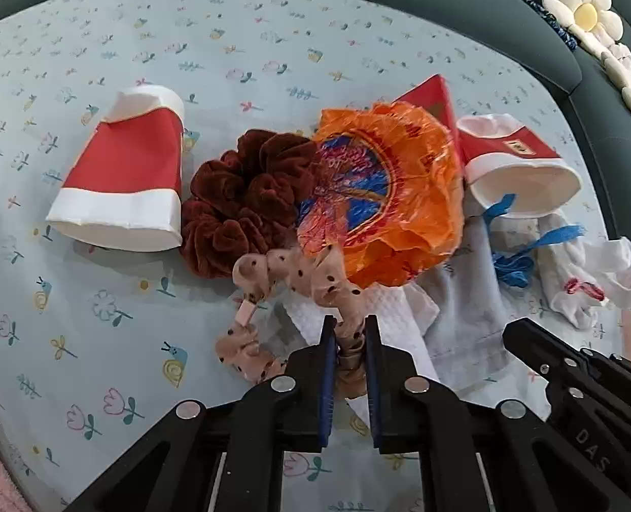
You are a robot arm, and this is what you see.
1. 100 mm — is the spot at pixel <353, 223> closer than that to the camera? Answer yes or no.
no
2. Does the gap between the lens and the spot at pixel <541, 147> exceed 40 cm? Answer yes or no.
no
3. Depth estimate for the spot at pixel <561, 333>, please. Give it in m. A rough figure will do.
about 0.18 m
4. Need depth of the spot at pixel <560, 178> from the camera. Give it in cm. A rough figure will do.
about 15 cm
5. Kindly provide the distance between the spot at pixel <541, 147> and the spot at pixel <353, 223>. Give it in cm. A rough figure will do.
about 16 cm
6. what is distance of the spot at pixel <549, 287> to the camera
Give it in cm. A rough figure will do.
about 18 cm
